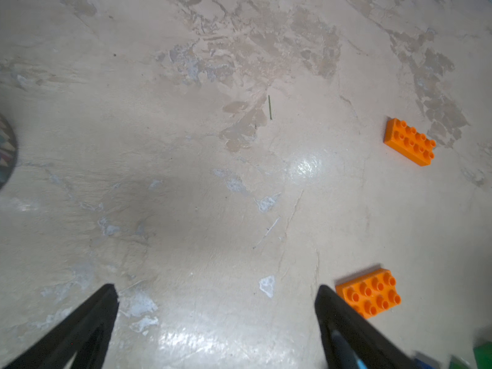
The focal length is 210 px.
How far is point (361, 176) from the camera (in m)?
0.236
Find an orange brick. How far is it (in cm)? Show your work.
Position in the image: (410, 142)
Edge pixels: (386, 127), (434, 157)
Span in the image = sqrt((434 - 386)**2 + (157 - 127)**2) = 57 px
True span ~ 7.0 cm
Depth = focal length * true span / span in the image = 210 * 7.0 / 57 = 25.8 cm
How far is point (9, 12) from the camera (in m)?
0.177
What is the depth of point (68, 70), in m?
0.180
